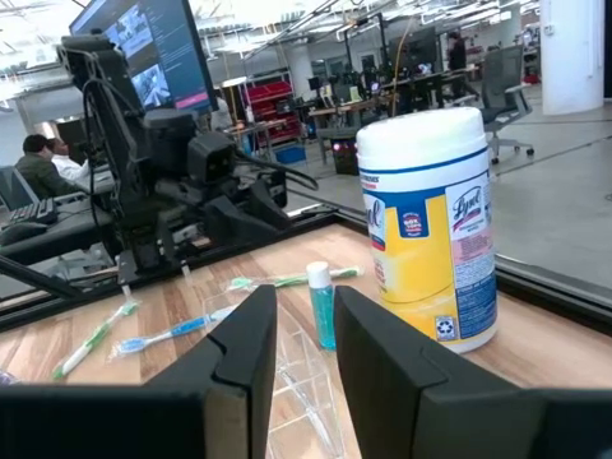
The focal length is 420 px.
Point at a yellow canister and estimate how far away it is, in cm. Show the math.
Position in the image: (422, 148)
Endpoints: (372, 237), (490, 227)
Span in pixels = √((490 - 372)² + (237 - 227)²) = 118 px
Actual span ≈ 9.9 cm
Depth = focal length · actual span / span in pixels = 420 · 9.9 / 118 = 35.2 cm
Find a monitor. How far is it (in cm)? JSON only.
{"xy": [147, 26], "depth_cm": 109.4}
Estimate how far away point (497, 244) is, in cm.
265.5
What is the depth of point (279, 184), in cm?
52.6
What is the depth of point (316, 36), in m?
5.692
